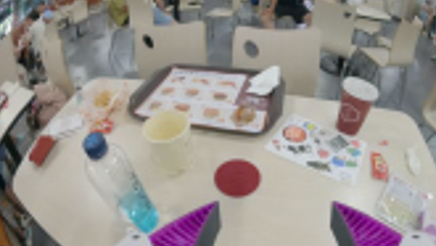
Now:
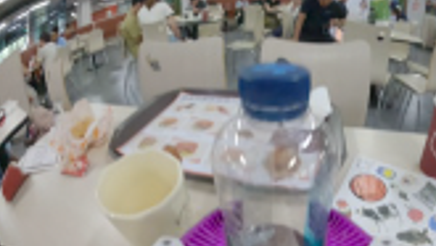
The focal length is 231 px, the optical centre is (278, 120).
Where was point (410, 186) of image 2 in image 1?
[324, 136]
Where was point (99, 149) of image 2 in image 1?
[118, 113]
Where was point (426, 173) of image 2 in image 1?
[339, 129]
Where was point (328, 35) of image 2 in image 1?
[302, 6]
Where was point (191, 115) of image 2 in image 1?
[183, 85]
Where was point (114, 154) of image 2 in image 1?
[132, 115]
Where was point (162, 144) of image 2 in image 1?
[165, 106]
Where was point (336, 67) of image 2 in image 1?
[292, 48]
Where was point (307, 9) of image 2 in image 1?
out of view
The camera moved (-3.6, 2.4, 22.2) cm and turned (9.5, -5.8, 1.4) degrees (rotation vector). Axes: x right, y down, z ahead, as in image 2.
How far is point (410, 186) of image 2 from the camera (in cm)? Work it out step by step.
In image 1: (324, 136)
Lens distortion: too large to triangulate
Depth by eye: about 30.6 cm
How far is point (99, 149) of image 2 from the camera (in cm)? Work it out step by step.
In image 1: (118, 113)
Lens distortion: too large to triangulate
Depth by eye: about 35.8 cm
